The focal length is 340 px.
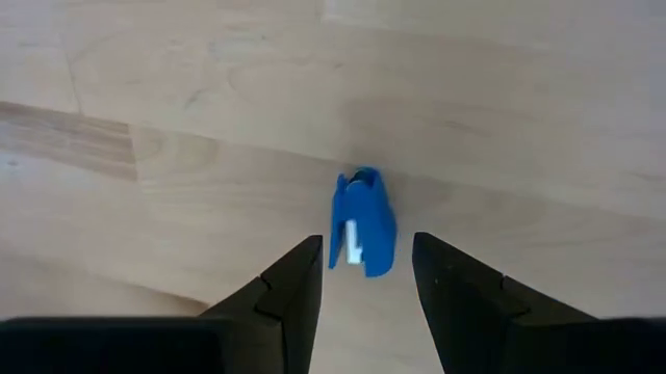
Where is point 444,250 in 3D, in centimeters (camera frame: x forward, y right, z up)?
(8.9, 2.9, -1.6)

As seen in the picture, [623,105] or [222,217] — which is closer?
[623,105]

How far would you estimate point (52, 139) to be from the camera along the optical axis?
0.482ft

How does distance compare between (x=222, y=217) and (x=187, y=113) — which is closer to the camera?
(x=187, y=113)

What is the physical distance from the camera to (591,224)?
0.119 m

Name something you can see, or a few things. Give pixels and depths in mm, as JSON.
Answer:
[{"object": "small blue stapler remover", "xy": [363, 226], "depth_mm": 117}]

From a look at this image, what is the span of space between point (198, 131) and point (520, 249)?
0.134 m

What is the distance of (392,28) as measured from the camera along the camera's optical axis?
4.00 inches

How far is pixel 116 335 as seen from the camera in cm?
3.5

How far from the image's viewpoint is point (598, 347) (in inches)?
1.56

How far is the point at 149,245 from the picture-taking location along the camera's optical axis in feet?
0.548

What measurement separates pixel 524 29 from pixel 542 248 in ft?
0.262

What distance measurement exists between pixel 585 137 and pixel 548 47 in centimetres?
3.2

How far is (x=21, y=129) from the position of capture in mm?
147

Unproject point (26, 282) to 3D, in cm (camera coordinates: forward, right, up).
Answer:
(20.3, -18.8, -5.7)

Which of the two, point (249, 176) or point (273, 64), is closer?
point (273, 64)

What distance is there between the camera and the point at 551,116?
4.12 inches

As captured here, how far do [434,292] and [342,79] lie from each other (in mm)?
72
